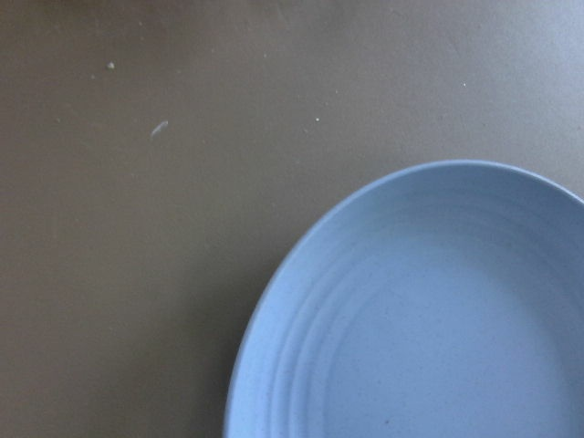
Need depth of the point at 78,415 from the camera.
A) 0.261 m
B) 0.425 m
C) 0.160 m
C
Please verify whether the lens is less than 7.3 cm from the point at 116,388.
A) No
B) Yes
A
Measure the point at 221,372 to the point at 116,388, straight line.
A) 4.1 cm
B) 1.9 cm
A
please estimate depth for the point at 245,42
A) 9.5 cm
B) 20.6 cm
B
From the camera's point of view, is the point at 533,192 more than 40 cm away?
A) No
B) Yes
A
